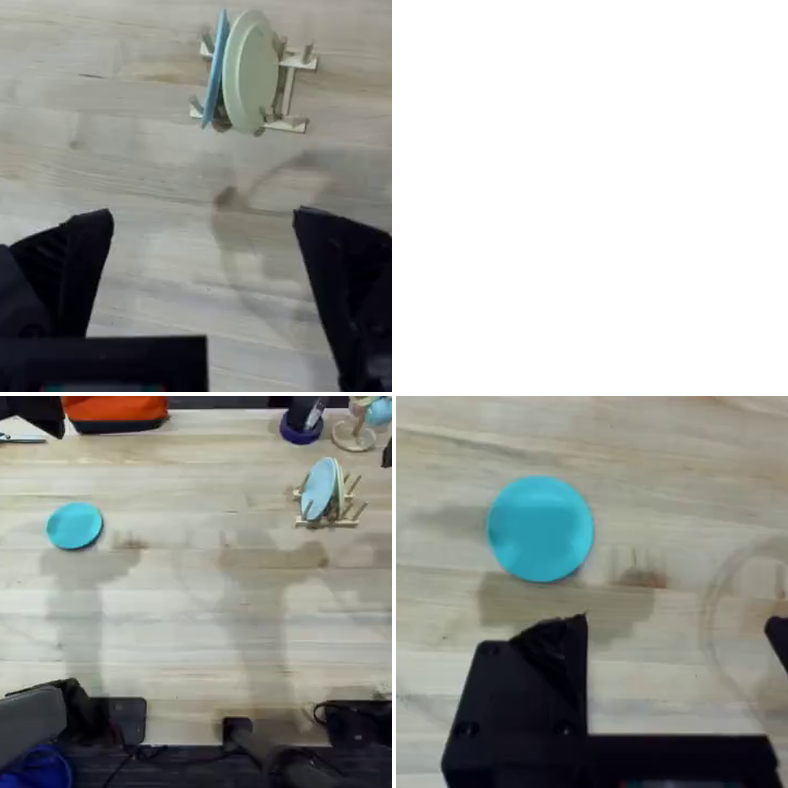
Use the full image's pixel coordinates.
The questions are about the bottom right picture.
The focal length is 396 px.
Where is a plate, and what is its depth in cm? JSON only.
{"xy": [539, 529], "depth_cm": 43.6}
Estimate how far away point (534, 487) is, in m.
0.429
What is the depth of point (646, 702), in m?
0.488
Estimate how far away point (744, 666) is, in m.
0.512
